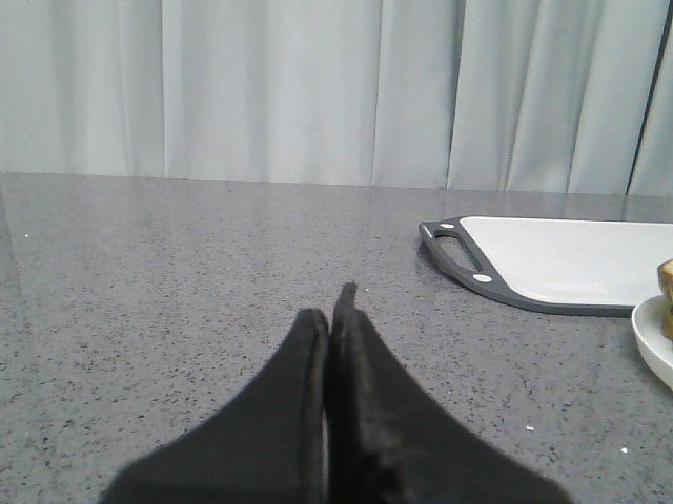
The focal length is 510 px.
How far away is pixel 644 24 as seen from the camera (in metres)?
0.722

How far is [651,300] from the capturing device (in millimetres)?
369

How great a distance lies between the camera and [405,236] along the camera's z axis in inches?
22.00

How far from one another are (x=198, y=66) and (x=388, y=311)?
0.509m

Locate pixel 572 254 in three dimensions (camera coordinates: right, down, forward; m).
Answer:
(0.228, 0.025, 0.504)

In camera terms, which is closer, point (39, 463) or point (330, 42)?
point (39, 463)

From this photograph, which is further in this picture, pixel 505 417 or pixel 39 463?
pixel 505 417

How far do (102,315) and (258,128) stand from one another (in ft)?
1.489

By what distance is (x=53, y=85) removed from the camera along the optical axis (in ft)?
2.412

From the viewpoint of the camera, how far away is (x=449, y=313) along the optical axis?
384 millimetres

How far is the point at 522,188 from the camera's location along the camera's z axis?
2.621ft

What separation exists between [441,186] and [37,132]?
602 millimetres

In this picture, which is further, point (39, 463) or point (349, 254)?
point (349, 254)

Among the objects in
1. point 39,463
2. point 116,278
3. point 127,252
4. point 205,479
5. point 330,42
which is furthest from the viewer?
point 330,42

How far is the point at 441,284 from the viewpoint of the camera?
1.432 feet

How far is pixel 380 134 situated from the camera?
0.765 m

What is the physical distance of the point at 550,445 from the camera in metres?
0.253

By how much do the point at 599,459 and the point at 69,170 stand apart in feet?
2.533

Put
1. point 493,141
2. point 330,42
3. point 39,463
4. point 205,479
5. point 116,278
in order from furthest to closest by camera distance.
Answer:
1. point 493,141
2. point 330,42
3. point 116,278
4. point 39,463
5. point 205,479

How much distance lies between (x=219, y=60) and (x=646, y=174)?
657 millimetres

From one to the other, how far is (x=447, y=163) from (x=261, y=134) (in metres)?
0.283

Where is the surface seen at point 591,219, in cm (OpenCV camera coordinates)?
(31.8, -1.1, 65.1)

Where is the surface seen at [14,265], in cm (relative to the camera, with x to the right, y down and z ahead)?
(-27.5, 3.1, 44.2)
